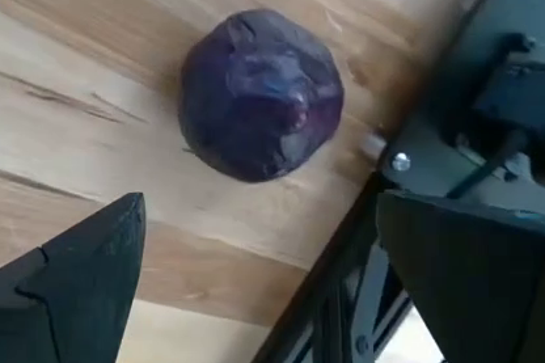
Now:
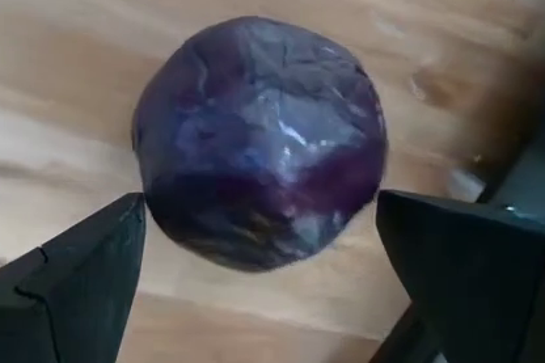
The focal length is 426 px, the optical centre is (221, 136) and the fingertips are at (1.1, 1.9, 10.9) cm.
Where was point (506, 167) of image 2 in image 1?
[398, 129]
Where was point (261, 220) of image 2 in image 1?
[273, 132]
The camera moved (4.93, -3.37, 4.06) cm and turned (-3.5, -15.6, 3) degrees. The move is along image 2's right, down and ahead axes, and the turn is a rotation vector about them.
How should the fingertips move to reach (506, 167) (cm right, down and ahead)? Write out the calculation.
Same point in image 1: (398, 129)
Lens distortion: small
Without the rotation = (398, 129) rotated by (3.5, 15.6, -3) degrees = (555, 85)
Parallax in y = 85 − 167 = -82 px
Pixels from centre = 85 − 136 = -51 px
Depth = (focal length × move down − pixels from centre × move ahead) / parallax = (426 × (-3.37) − (-51) × 4.06) / (-82) = (-1435.62 − (-207.06)) / (-82) = -1228.56 / (-82) = 15.0 cm
Right of the camera ≈ 10.2 cm
Down from the camera ≈ 1.1 cm
From the fingertips = (right, down, depth) − fingertips = (10.2, 1.1, 15.0) − (1.1, 1.9, 10.9) = (9.1, -0.8, 4.1) cm
Between the fingers? no
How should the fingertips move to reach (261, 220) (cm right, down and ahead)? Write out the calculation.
Same point in image 1: (273, 132)
Lens distortion: small
Without the rotation = (273, 132) rotated by (3.5, 15.6, -3) degrees = (397, 98)
Parallax in x = 397 − 261 = 136 px
Pixels from centre = 397 − 221 = 176 px
Depth = (focal length × move right − pixels from centre × move ahead) / parallax = (426 × 4.93 − 176 × 4.06) / 136 = (2100.18 − 714.56) / 136 = 1385.62 / 136 = 10.2 cm
Right of the camera = (x − centre x) × depth / focal length = (261 − 221) × 10.2 / 426 = 1.0 cm
Down from the camera = (y − centre y) × depth / focal length = (220 − 136) × 10.2 / 426 = 2.0 cm
From the fingertips = (right, down, depth) − fingertips = (1.0, 2.0, 10.2) − (1.1, 1.9, 10.9) = (-0.1, 0.1, -0.7) cm
Between the fingers? yes
